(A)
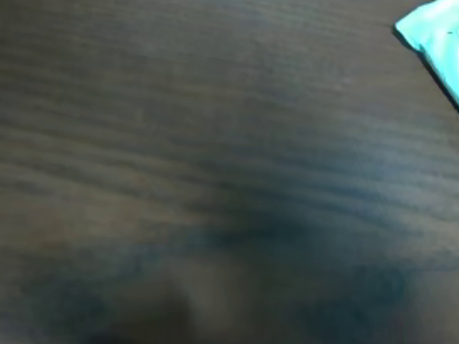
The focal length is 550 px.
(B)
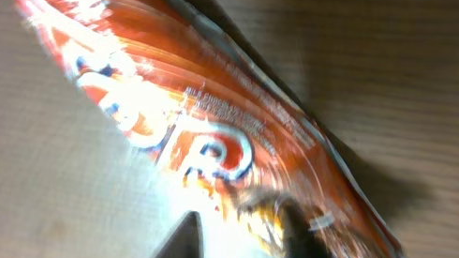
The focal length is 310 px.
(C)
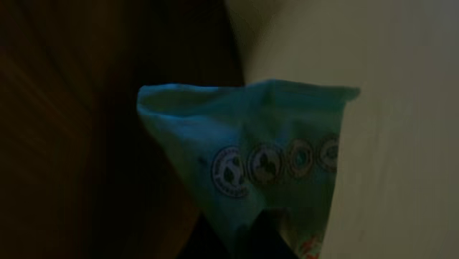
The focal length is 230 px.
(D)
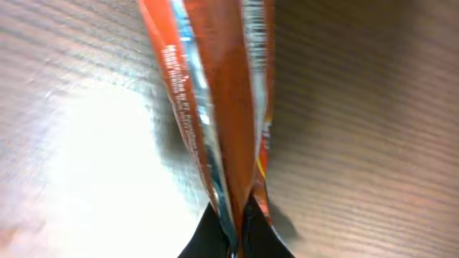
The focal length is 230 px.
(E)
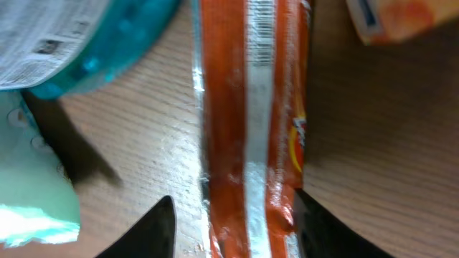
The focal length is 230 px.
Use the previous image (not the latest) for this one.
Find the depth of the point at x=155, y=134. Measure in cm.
About 9.1 cm.
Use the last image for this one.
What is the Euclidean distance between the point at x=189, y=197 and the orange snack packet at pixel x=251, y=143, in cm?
5.4 cm
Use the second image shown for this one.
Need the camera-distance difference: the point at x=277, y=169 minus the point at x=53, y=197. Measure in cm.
My estimate is -3.8 cm.
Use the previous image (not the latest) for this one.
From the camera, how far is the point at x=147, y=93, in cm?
That's 8.5 cm.
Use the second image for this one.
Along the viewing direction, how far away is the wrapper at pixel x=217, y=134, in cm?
The depth is 10.7 cm.
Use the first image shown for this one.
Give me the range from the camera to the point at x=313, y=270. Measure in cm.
19.2 cm.
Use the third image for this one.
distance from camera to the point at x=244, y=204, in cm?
Its depth is about 7.5 cm.
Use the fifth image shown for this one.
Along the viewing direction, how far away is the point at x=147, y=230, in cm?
6.8 cm or so.
